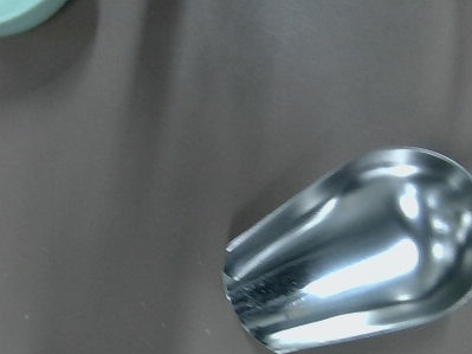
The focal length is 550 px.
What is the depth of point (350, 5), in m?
0.341
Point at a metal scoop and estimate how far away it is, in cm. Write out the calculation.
Position in the image: (383, 245)
Opposite edges: (377, 152), (413, 325)
Span in pixels = √((413 − 377)² + (325 − 152)²) = 177 px
Physical span ≈ 9.8 cm
Depth = focal length × physical span / span in pixels = 550 × 9.8 / 177 = 30.5 cm
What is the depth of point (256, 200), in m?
0.340
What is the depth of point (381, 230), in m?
0.310
